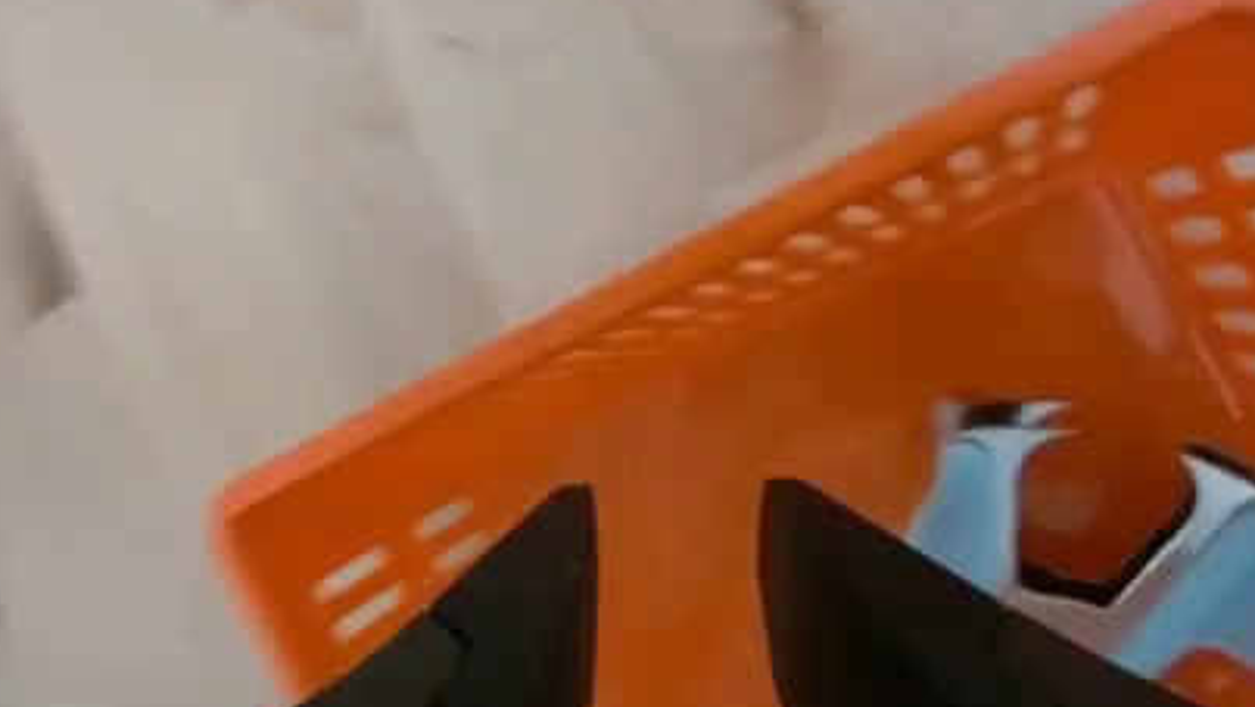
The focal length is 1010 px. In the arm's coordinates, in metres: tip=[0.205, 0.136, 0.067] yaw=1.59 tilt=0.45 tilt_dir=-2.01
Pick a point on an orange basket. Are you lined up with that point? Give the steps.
Orange basket: pixel (885, 375)
Spot straight below the gripper: (803, 390)
Offset right in the picture ≈ 0.014 m
Offset up in the picture ≈ 0.004 m
Picture right, in the arm's axes = (cos(yaw), sin(yaw)) = (cos(1.59), sin(1.59)) = (-0.019, 1.000)
Picture up, in the arm's axes = (-sin(yaw), cos(yaw)) = (-1.000, -0.019)
Move = offset right × picture right + offset up × picture up = 0.014 × (-0.019, 1.000) + 0.004 × (-1.000, -0.019) = (-0.004, 0.014) m
New position = tip + move = (0.205, 0.136) + (-0.004, 0.014) = (0.201, 0.150) m
Length of the move = √((-0.004)² + 0.014²) = 0.015 m
Lined up (within 0.02 m)? 0.015 < 0.02, so yes
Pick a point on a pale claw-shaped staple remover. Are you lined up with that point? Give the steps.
Pale claw-shaped staple remover: pixel (1225, 596)
Spot straight below the gripper: (803, 390)
Offset right in the picture ≈ 0.064 m
Offset up in the picture ≈ -0.020 m
Picture right, in the arm's axes = (cos(yaw), sin(yaw)) = (cos(1.59), sin(1.59)) = (-0.019, 1.000)
Picture up, in the arm's axes = (-sin(yaw), cos(yaw)) = (-1.000, -0.019)
Move = offset right × picture right + offset up × picture up = 0.064 × (-0.019, 1.000) + (-0.020) × (-1.000, -0.019) = (0.019, 0.064) m
New position = tip + move = (0.205, 0.136) + (0.019, 0.064) = (0.224, 0.200) m
Length of the move = √(0.019² + 0.064²) = 0.067 m
Lined up (within 0.02 m)? 0.067 ≥ 0.02, so no
